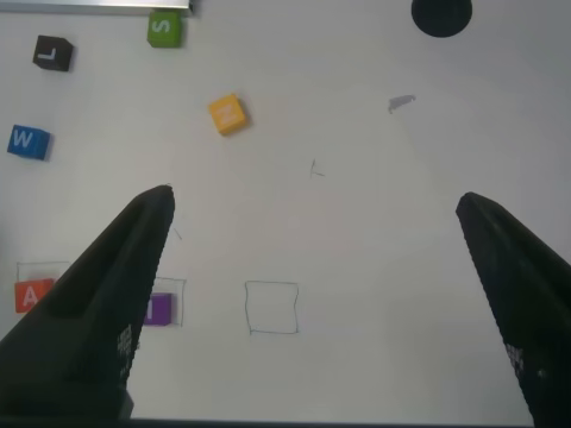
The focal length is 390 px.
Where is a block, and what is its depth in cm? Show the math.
Location: (54, 49)
Edge pixels: (49, 70), (56, 37)
Size in pixels = √((56 − 49)² + (70 − 37)²) = 34 px
Real size ≈ 3.3 cm
Depth = focal length × real size ÷ size in pixels = 390 × 3.3 ÷ 34 = 37.9 cm
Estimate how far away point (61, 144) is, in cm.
39.4
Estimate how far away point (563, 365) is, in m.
0.08
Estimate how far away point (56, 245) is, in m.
0.39
